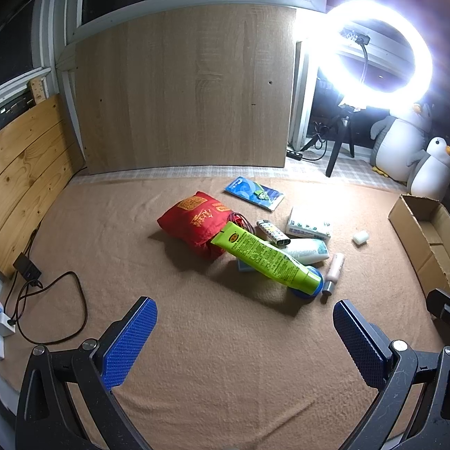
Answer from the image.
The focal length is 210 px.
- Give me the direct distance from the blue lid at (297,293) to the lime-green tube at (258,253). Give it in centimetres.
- 7.7 centimetres or so.
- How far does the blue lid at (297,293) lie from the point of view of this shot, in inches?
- It's about 11.1 inches away.
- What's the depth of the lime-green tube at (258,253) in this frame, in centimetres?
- That's 28.3 centimetres.
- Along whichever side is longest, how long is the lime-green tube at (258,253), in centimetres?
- Around 15.3 centimetres, longest side.
